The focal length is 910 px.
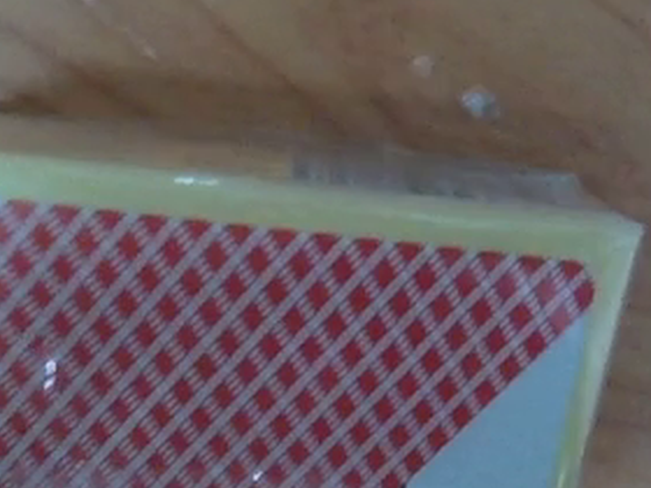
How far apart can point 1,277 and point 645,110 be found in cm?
6.8

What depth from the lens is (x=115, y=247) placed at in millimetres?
80

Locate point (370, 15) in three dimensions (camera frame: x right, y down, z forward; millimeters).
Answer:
(5, -23, 96)

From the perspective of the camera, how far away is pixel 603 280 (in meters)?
0.084

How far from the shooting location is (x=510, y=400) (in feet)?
0.283

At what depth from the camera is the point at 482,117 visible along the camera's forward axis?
0.099 m

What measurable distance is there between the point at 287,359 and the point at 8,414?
0.027 metres

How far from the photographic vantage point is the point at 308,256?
0.082 meters

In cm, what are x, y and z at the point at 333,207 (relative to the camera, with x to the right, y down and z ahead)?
(0.1, -0.3, 8.1)

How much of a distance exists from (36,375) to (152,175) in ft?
0.071

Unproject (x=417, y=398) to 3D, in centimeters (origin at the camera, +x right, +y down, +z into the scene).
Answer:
(0.9, 1.5, 8.5)

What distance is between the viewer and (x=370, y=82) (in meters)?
0.098

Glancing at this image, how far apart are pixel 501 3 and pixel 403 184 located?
2.4 centimetres

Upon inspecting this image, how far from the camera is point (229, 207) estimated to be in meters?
0.080

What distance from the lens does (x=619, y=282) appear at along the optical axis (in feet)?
0.276

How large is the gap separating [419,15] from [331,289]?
32 millimetres

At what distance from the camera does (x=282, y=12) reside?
9.5 cm

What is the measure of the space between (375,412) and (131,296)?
0.025 m
